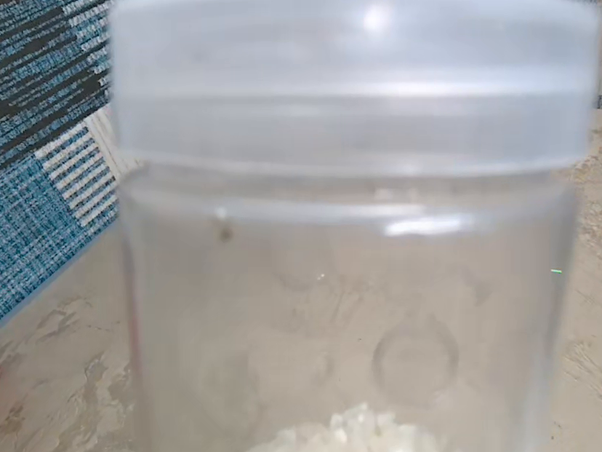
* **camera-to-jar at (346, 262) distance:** 2.2 in
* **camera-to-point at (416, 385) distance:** 2.4 in
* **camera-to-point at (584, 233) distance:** 16.1 in
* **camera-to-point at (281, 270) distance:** 2.3 in
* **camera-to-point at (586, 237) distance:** 15.9 in
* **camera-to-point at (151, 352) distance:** 2.8 in
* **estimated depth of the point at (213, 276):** 2.5 in
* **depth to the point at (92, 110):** 24.6 in
